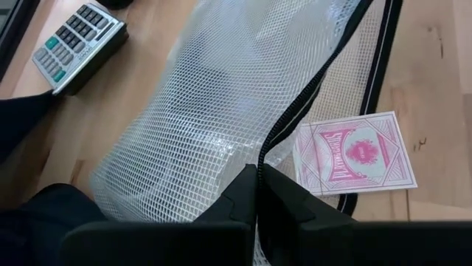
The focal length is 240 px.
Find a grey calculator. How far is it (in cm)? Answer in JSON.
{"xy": [91, 36], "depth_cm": 31.4}
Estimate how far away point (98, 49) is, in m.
0.30
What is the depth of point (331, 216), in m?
0.06
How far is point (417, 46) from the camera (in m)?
0.24
